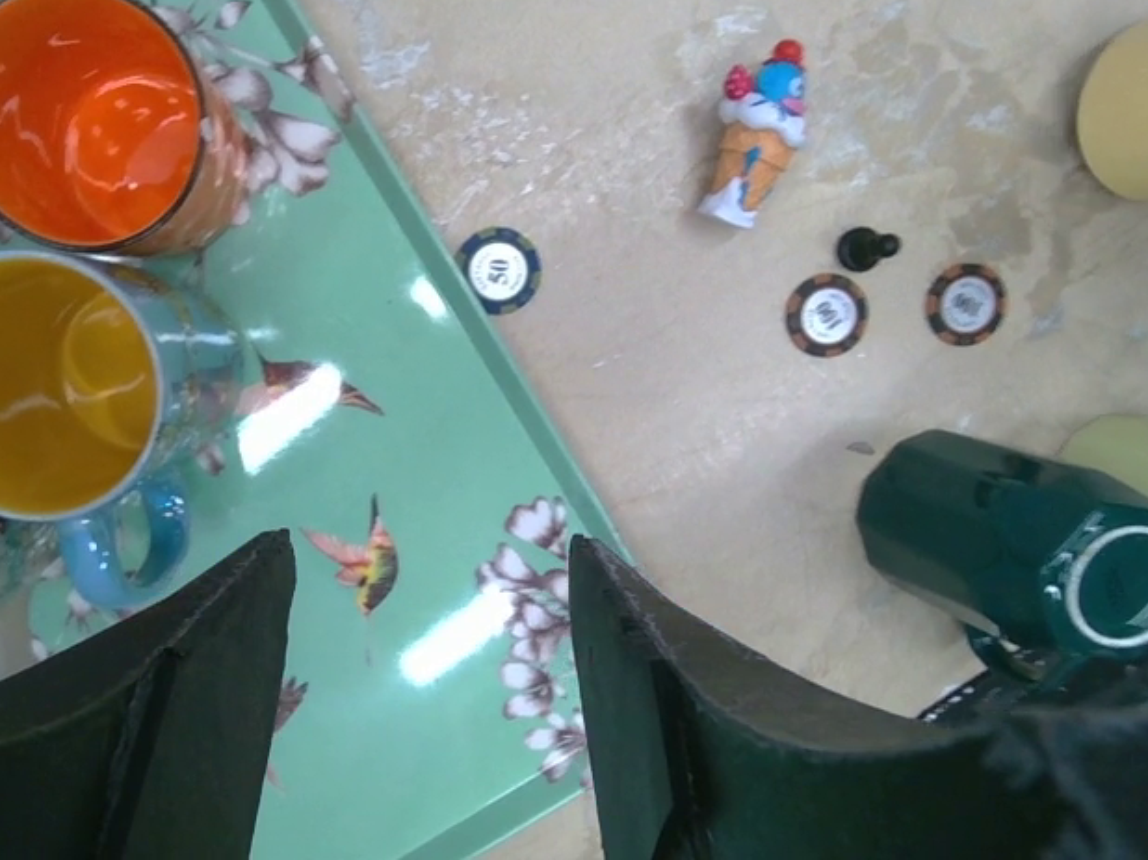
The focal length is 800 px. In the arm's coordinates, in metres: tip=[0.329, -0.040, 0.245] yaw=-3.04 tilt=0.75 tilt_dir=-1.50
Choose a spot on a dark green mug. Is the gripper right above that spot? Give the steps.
Dark green mug: at (1004, 534)
Going straight down, the gripper lands at: (435, 429)
Offset right in the image ≈ 0.223 m
Offset up in the image ≈ -0.032 m
Image right, in the arm's axes = (cos(yaw), sin(yaw)) = (cos(-3.04), sin(-3.04)) = (-0.995, -0.101)
Image up, in the arm's axes = (-sin(yaw), cos(yaw)) = (0.101, -0.995)
Move = offset right × image right + offset up × image up = 0.223 × (-0.995, -0.101) + (-0.032) × (0.101, -0.995) = (-0.225, 0.009) m
Goal = tip + move = (0.329, -0.040) + (-0.225, 0.009) = (0.104, -0.031) m
Length of the move = √((-0.225)² + 0.009²) = 0.225 m
Lined up (within 0.02 m)? 0.225 ≥ 0.02, so no
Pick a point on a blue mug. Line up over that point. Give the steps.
Blue mug: at (64, 363)
Going straight down, the gripper lands at: (435, 429)
Offset right in the image ≈ -0.158 m
Offset up in the image ≈ 0.030 m
Image right, in the arm's axes = (cos(yaw), sin(yaw)) = (cos(-3.04), sin(-3.04)) = (-0.995, -0.101)
Image up, in the arm's axes = (-sin(yaw), cos(yaw)) = (0.101, -0.995)
Move = offset right × image right + offset up × image up = -0.158 × (-0.995, -0.101) + 0.030 × (0.101, -0.995) = (0.160, -0.014) m
Goal = tip + move = (0.329, -0.040) + (0.160, -0.014) = (0.489, -0.054) m
Length of the move = √(0.160² + (-0.014)²) = 0.161 m
Lined up already (within 0.02 m)? 0.161 ≥ 0.02, so no
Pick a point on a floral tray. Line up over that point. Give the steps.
Floral tray: at (430, 740)
Going straight down, the gripper lands at: (435, 429)
Offset right in the image ≈ -0.002 m
Offset up in the image ≈ -0.156 m
Image right, in the arm's axes = (cos(yaw), sin(yaw)) = (cos(-3.04), sin(-3.04)) = (-0.995, -0.101)
Image up, in the arm's axes = (-sin(yaw), cos(yaw)) = (0.101, -0.995)
Move = offset right × image right + offset up × image up = -0.002 × (-0.995, -0.101) + (-0.156) × (0.101, -0.995) = (-0.014, 0.155) m
Goal = tip + move = (0.329, -0.040) + (-0.014, 0.155) = (0.315, 0.115) m
Length of the move = √((-0.014)² + 0.155²) = 0.156 m
Lined up already (within 0.02 m)? 0.156 ≥ 0.02, so no
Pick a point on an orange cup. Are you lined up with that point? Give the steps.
Orange cup: at (97, 136)
Going straight down, the gripper lands at: (435, 429)
Offset right in the image ≈ -0.146 m
Offset up in the image ≈ 0.126 m
Image right, in the arm's axes = (cos(yaw), sin(yaw)) = (cos(-3.04), sin(-3.04)) = (-0.995, -0.101)
Image up, in the arm's axes = (-sin(yaw), cos(yaw)) = (0.101, -0.995)
Move = offset right × image right + offset up × image up = -0.146 × (-0.995, -0.101) + 0.126 × (0.101, -0.995) = (0.158, -0.111) m
Goal = tip + move = (0.329, -0.040) + (0.158, -0.111) = (0.487, -0.151) m
Length of the move = √(0.158² + (-0.111)²) = 0.193 m
Lined up (within 0.02 m)? 0.193 ≥ 0.02, so no
